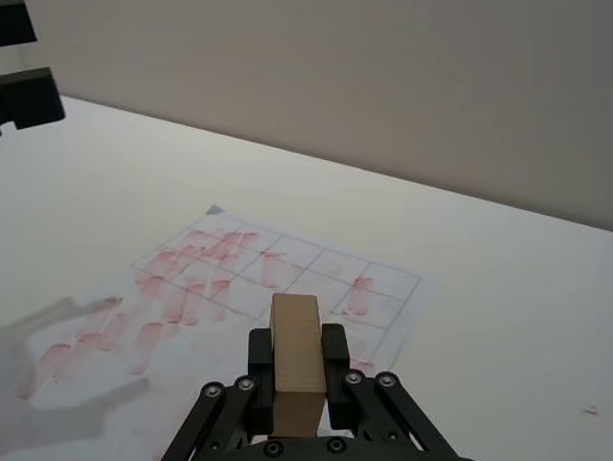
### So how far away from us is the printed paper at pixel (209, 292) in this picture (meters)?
0.328 meters.

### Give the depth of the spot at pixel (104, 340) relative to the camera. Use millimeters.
286 millimeters.

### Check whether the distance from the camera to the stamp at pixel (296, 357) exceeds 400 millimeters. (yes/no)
No.

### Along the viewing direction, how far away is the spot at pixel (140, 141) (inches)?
21.9 inches.

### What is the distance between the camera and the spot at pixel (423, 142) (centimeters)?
45.3 centimeters.

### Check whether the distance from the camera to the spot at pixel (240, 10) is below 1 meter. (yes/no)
Yes.

